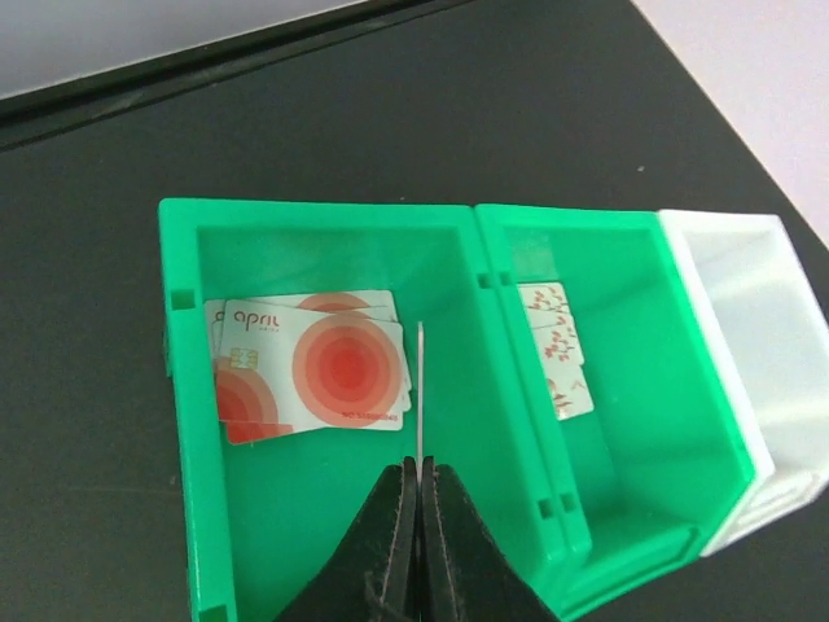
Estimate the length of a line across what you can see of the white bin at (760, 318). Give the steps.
Actual size ≈ 18.2 cm
Edge pixels: (736, 215), (775, 519)
Size in the image = sqrt((775 - 736)^2 + (519 - 215)^2) = 306 px
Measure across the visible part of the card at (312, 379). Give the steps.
Actual size ≈ 5.6 cm
Edge pixels: (305, 430), (322, 312)
Size in the image = sqrt((322 - 305)^2 + (430 - 312)^2) = 119 px
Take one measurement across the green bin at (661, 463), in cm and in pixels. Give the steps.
Actual size ≈ 17.9 cm
Edge pixels: (592, 211), (655, 575)
Size in the image = sqrt((655 - 592)^2 + (575 - 211)^2) = 369 px
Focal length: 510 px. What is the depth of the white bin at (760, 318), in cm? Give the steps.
Distance = focal length * actual size / size in the image = 510 * 18.2 / 306 = 30.3 cm
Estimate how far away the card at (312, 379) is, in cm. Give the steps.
Distance = focal length * actual size / size in the image = 510 * 5.6 / 119 = 24.0 cm
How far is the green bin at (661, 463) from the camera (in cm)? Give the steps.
Distance = focal length * actual size / size in the image = 510 * 17.9 / 369 = 24.7 cm
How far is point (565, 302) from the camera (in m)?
0.32
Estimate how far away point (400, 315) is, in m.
0.26
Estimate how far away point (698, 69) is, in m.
0.52
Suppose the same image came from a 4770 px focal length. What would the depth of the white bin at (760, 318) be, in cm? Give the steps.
Distance = focal length * actual size / size in the image = 4770 * 18.2 / 306 = 283.7 cm
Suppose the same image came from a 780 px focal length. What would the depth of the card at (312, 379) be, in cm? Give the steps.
Distance = focal length * actual size / size in the image = 780 * 5.6 / 119 = 36.7 cm
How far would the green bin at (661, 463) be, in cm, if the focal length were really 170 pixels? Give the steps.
Distance = focal length * actual size / size in the image = 170 * 17.9 / 369 = 8.2 cm
